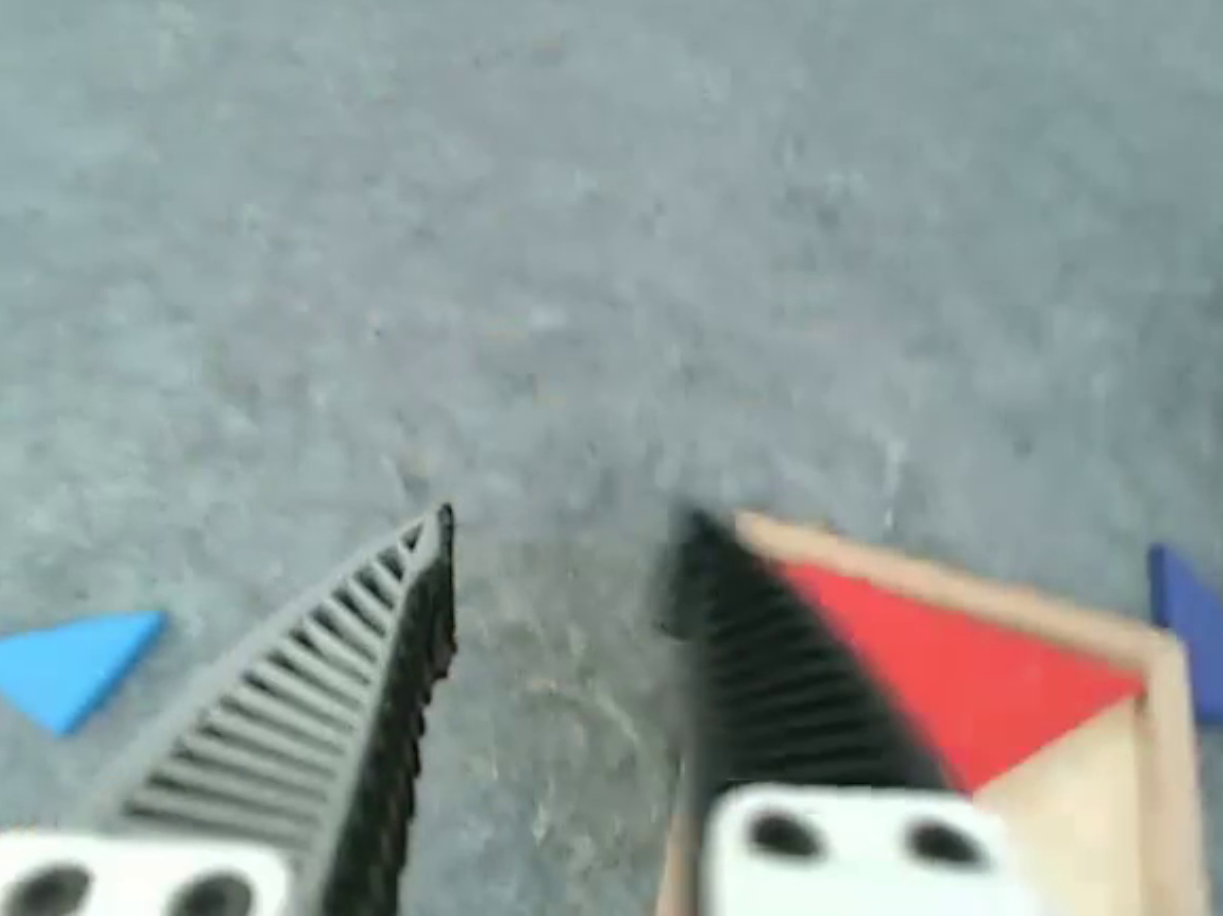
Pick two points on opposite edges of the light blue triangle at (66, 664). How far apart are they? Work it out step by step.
Actual size ≈ 2.3 cm
Endpoints: (57, 625), (80, 724)
Apparent size = √((80 - 57)² + (724 - 625)²) = 102 px
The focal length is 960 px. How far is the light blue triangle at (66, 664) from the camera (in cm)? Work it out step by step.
Depth = focal length · actual size / apparent size = 960 · 2.3 / 102 = 21.6 cm
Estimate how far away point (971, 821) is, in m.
0.075
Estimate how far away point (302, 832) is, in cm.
7.8
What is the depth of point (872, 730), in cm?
8.8
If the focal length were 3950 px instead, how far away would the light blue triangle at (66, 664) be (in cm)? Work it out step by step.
Depth = focal length · actual size / apparent size = 3950 · 2.3 / 102 = 89.1 cm
